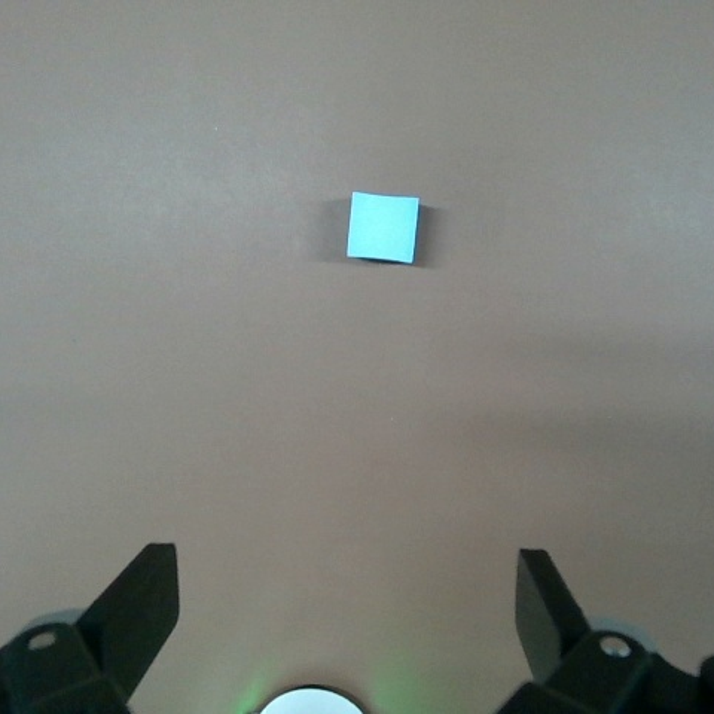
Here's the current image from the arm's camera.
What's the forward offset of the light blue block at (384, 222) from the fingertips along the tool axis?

Approximately 0.385 meters.

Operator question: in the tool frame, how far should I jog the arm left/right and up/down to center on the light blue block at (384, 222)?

It's 0.010 meters to the right and 0.160 meters up.

